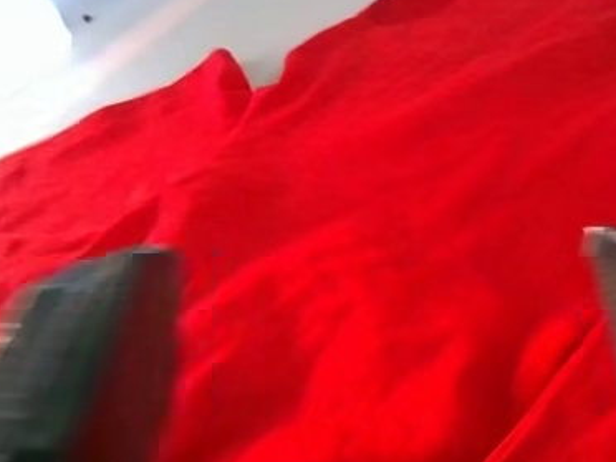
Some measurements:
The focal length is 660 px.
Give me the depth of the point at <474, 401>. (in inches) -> 5.3 in
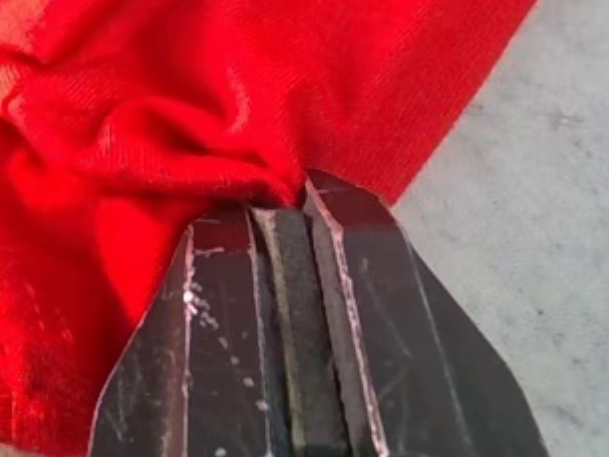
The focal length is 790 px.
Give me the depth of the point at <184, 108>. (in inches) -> 3.6 in
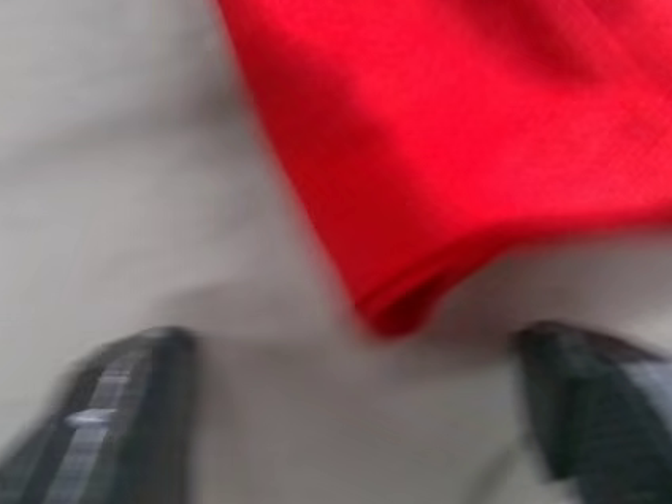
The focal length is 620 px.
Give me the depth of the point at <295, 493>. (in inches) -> 3.8 in
